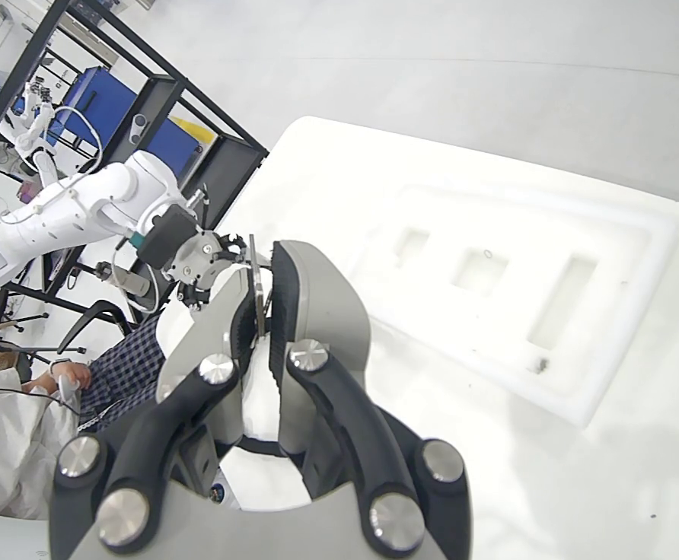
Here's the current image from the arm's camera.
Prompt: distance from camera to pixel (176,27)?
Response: Approximately 377 cm

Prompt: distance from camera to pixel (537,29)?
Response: Approximately 126 cm

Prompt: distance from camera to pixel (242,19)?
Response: Approximately 275 cm

